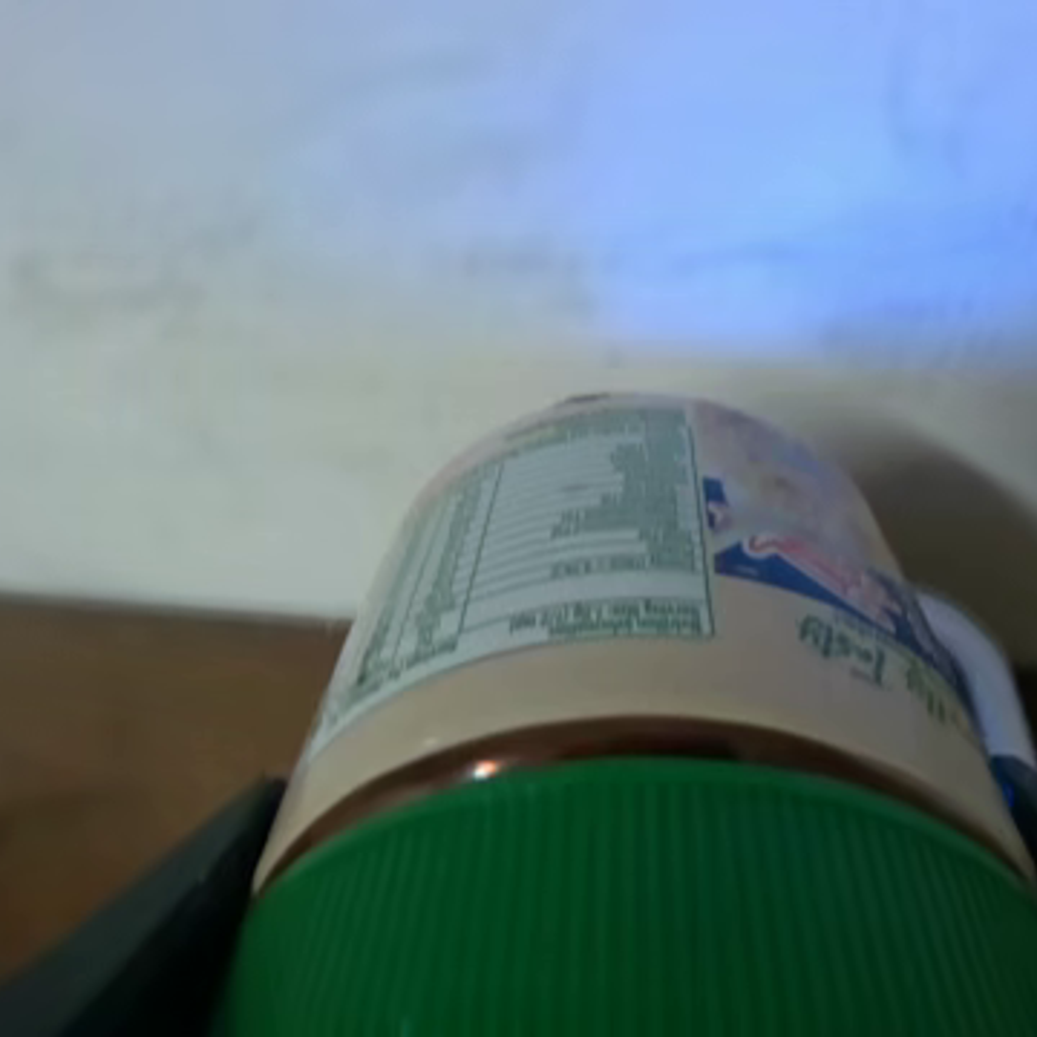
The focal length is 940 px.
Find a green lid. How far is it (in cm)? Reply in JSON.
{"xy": [669, 897], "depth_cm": 5.6}
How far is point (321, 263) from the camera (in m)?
0.21
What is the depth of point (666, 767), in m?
0.06
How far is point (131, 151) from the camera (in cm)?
19.9
